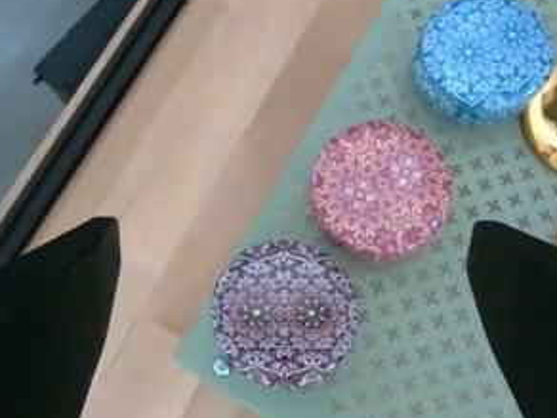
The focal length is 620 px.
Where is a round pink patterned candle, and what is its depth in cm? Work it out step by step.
Location: (384, 182)
Edge pixels: (311, 190), (451, 190)
Apparent span = 451 - 311 = 140 px
True span ≈ 6.2 cm
Depth = focal length × true span / apparent span = 620 × 6.2 / 140 = 27.5 cm
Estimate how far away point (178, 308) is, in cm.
44.0
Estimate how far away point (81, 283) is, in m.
0.087
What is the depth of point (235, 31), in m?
0.510
